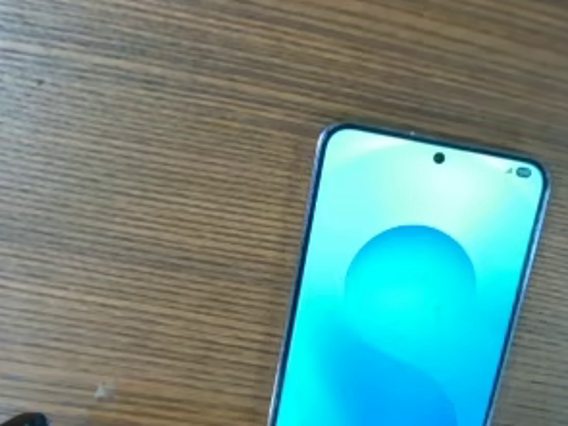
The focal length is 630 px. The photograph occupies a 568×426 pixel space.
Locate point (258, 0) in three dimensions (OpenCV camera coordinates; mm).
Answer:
(-7, -60, 182)

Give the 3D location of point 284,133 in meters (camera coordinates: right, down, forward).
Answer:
(0.001, -0.023, 0.188)

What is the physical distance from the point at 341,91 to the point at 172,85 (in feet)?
0.161

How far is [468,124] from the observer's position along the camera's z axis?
18.7 centimetres

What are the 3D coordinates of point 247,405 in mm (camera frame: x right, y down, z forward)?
(-11, 62, 203)

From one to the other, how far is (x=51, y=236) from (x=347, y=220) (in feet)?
0.289

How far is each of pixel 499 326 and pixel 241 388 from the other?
8.5cm

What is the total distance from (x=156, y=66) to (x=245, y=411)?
4.34 inches

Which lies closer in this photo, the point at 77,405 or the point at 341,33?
the point at 341,33

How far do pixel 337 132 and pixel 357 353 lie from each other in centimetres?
6.8

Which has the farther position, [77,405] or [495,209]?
[77,405]

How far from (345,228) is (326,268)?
0.014 m

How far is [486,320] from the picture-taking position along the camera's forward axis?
189mm

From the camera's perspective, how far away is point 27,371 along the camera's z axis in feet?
0.663

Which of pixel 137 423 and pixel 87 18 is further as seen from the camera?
pixel 137 423

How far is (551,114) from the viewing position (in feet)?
0.611

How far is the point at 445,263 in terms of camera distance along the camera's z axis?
18.6 centimetres

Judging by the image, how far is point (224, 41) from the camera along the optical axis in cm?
18.4

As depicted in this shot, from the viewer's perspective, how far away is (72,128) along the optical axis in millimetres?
189

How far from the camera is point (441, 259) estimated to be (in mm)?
186

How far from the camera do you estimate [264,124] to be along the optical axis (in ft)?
0.615
